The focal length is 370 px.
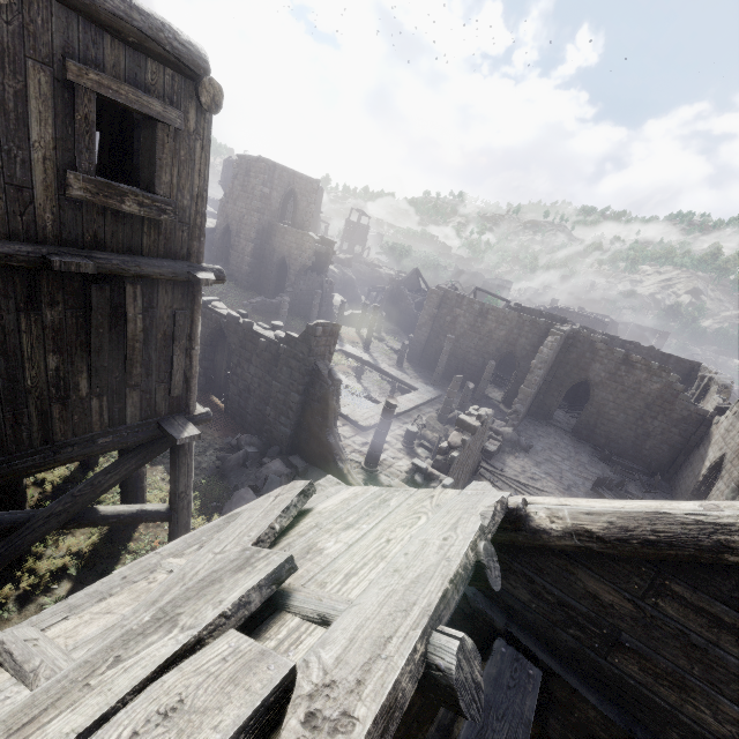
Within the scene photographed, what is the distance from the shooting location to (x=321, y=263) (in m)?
32.9

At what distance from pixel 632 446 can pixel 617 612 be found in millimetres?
26561

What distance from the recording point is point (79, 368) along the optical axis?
5242mm

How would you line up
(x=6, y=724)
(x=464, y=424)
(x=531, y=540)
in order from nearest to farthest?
1. (x=6, y=724)
2. (x=531, y=540)
3. (x=464, y=424)

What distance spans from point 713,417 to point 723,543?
26100 millimetres

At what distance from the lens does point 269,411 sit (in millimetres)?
13641

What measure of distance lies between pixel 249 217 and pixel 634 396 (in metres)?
31.9

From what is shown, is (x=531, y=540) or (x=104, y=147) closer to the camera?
(x=531, y=540)

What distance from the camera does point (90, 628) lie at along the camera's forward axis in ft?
7.27

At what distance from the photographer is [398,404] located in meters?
22.0

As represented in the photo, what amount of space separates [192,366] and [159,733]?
6143 mm

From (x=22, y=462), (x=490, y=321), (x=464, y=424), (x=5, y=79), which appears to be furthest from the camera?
(x=490, y=321)

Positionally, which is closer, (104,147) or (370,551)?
(370,551)

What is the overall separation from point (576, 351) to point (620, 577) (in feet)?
84.7

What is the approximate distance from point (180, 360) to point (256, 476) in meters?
6.78

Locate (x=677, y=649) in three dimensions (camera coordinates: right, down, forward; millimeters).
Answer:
(2264, 2060, 2719)

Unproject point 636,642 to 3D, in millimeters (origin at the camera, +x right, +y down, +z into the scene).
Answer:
(2056, 2100, 2842)

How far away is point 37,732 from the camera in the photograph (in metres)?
1.33

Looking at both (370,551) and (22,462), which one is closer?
(370,551)

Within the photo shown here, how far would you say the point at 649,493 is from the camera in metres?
21.1

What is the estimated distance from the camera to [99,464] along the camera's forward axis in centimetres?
1084

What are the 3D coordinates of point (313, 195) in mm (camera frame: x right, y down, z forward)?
(-5172, -16049, 34125)

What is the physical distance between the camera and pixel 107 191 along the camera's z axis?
4.68 m
